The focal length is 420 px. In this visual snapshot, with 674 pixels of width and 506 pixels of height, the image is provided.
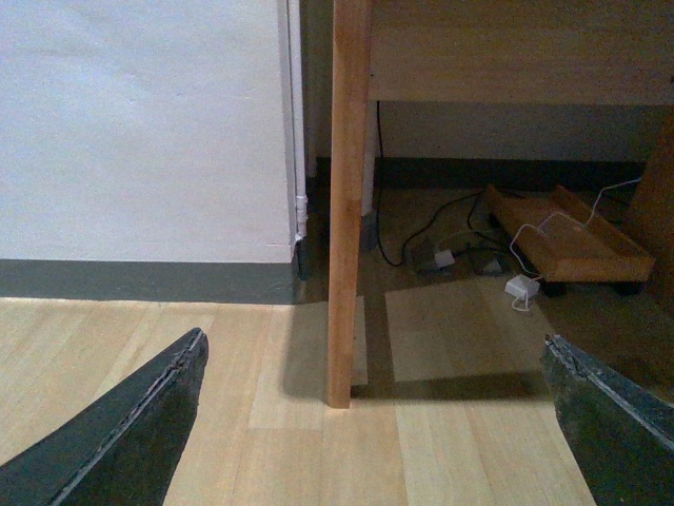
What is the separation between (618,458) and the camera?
7.8 cm

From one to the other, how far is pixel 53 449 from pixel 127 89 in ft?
2.584

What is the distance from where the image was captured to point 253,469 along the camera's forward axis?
622 millimetres

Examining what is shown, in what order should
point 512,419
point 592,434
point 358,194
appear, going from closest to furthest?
1. point 592,434
2. point 358,194
3. point 512,419

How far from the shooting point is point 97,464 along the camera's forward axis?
0.205 ft

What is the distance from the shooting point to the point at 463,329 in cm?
91.0

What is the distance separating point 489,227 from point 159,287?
3.139 ft

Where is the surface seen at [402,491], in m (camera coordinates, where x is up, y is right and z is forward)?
(-0.328, 0.093, 0.590)

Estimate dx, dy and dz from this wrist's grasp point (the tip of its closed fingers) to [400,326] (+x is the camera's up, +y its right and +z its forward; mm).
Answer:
(-124, 130, 808)

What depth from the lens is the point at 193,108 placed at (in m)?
0.729

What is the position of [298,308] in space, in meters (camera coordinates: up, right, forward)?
(-0.111, -0.086, 0.951)

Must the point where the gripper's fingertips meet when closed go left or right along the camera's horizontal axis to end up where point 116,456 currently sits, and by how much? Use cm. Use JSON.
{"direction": "left", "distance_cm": 4.4}

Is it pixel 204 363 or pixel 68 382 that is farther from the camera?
pixel 68 382

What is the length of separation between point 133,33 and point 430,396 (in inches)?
30.96

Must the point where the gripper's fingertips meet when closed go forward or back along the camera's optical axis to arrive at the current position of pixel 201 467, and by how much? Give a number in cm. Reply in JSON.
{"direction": "forward", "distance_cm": 52.4}

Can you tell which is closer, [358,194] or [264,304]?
[358,194]

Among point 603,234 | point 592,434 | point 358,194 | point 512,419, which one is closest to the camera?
point 592,434

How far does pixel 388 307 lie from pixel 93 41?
0.751 metres

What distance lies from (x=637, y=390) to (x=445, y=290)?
97.9cm

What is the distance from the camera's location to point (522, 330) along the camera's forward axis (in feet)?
3.005

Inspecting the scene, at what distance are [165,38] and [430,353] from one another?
736 millimetres

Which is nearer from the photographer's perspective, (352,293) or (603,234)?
(352,293)

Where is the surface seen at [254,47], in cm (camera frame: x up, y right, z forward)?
(35.0, -13.7, 69.4)

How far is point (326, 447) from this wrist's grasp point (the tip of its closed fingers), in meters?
0.616

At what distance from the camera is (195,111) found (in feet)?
2.398

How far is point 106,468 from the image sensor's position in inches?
2.55

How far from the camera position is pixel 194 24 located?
66.9 cm
